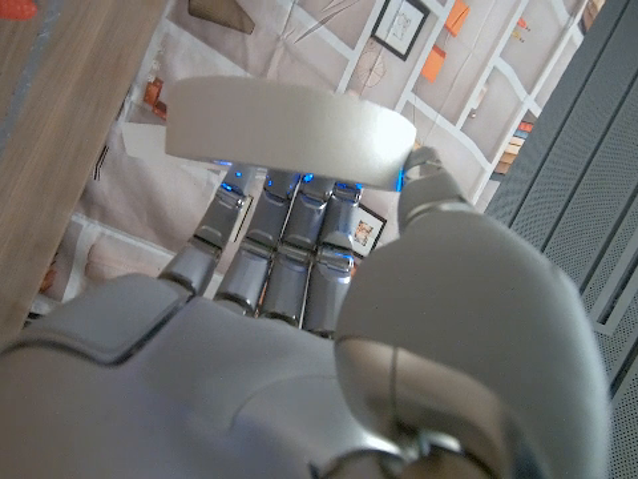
(1) I'd like the distance from the camera to the roll at pixel 287,127. Answer in m.
Solution: 0.093
(2) Let me know the depth of the spot at pixel 423,367. Answer in m.
Solution: 0.047
(3) Does the camera see the spot at pixel 3,104 from a shorter distance than the spot at pixel 459,201? Answer yes or no.
Solution: No.
(4) Check whether the distance from the camera to the spot at pixel 459,419 exceeds 0.02 m. Answer yes or no.
Solution: Yes.
